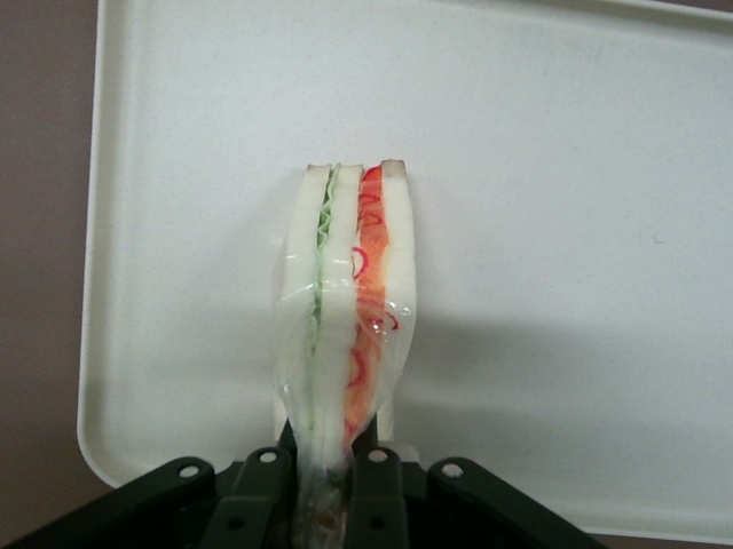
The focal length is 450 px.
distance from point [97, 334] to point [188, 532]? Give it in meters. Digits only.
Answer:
0.148
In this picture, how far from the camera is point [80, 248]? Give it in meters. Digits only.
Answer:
0.216
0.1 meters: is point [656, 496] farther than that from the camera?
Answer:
Yes
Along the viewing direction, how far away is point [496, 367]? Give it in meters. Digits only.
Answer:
0.231
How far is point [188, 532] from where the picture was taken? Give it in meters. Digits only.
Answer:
0.105
